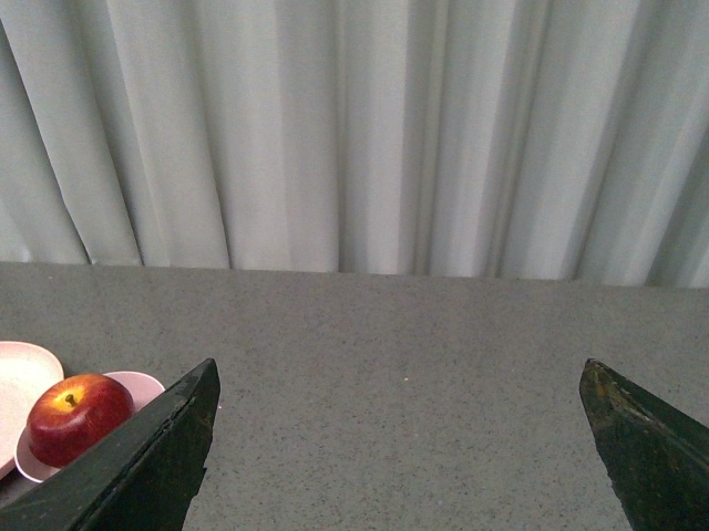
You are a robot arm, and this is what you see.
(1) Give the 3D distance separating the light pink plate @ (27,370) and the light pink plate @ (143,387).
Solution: Approx. 174 millimetres
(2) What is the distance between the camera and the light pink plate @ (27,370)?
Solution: Approx. 498 millimetres
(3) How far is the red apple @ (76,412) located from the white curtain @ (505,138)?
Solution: Approx. 583 millimetres
